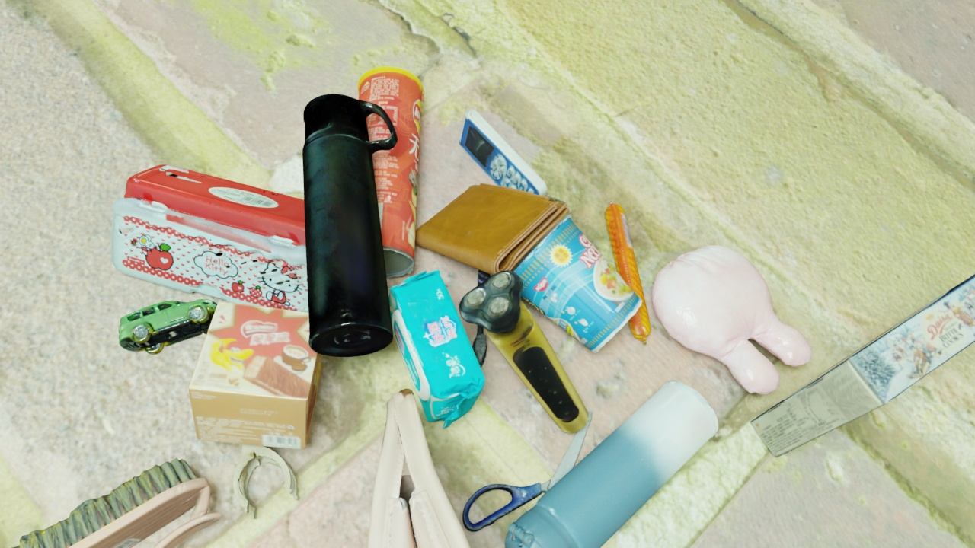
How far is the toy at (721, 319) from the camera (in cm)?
69.8
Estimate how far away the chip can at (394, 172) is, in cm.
71.8
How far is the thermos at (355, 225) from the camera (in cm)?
62.1
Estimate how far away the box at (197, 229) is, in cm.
68.8
